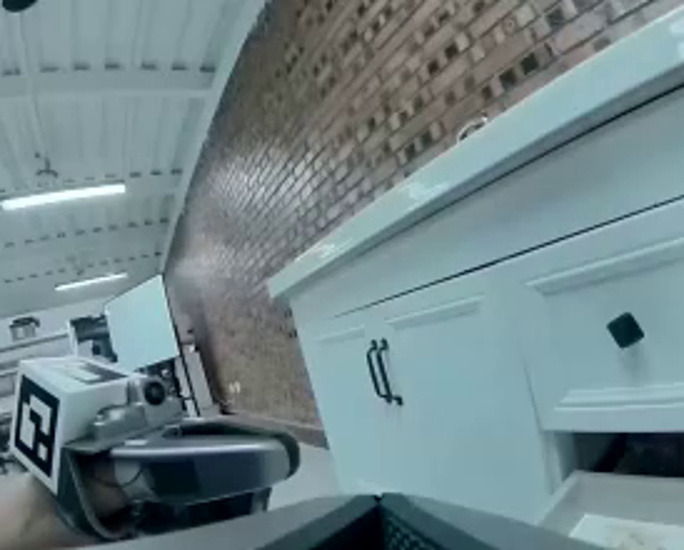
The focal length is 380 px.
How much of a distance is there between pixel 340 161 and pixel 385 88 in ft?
1.247

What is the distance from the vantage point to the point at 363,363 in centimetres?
74.3

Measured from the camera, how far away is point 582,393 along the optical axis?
362 mm

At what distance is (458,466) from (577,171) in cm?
47.7

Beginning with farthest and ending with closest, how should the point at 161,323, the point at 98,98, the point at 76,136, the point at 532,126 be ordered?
1. the point at 161,323
2. the point at 76,136
3. the point at 98,98
4. the point at 532,126

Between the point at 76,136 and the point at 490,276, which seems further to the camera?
the point at 76,136

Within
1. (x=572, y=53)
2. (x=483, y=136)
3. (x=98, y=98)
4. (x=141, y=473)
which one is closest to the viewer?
(x=141, y=473)

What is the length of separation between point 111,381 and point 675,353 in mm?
473

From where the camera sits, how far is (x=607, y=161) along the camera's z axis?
0.314 m

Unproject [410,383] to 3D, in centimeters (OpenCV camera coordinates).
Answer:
(11.8, 18.8, 62.5)

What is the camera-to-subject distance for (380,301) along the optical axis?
0.662 m

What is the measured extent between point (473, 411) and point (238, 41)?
8.621ft

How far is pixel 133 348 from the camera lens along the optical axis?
3.923 meters

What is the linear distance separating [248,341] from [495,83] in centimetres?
265.5

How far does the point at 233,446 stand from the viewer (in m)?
0.187

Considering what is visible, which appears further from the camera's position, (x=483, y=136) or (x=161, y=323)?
(x=161, y=323)

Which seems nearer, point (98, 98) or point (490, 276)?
point (490, 276)

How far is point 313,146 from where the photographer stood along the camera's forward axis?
1.711 metres

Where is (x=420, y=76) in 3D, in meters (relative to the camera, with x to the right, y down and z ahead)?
(0.233, -0.621, 1.098)

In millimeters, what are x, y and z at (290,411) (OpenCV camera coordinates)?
(-360, 922, 2464)

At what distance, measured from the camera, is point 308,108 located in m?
1.705

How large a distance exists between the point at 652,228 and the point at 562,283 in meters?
0.113

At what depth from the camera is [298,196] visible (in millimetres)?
1898
